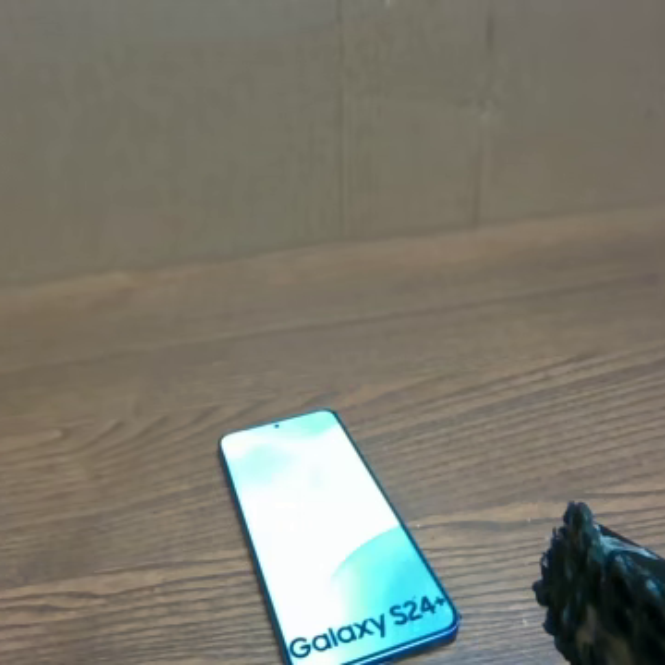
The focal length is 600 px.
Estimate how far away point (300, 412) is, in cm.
38.7
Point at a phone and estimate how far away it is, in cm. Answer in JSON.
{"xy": [359, 603], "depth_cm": 25.8}
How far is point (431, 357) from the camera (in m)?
0.429
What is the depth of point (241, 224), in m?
0.590
